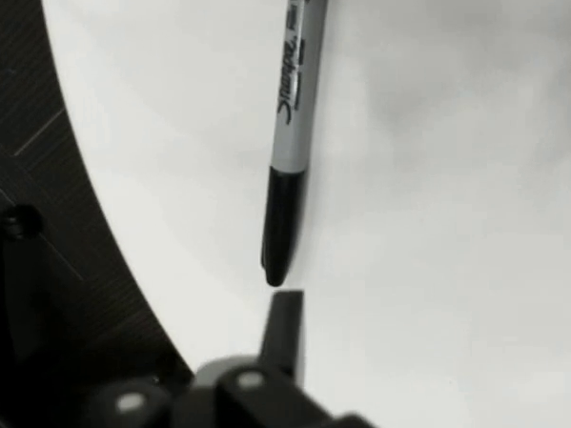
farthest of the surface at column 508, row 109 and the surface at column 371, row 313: the surface at column 371, row 313
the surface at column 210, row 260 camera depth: 11 in
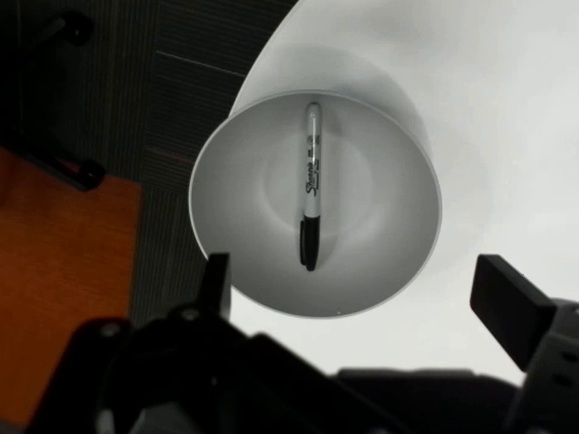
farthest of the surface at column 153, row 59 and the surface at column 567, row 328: the surface at column 153, row 59
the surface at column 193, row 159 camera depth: 45 in
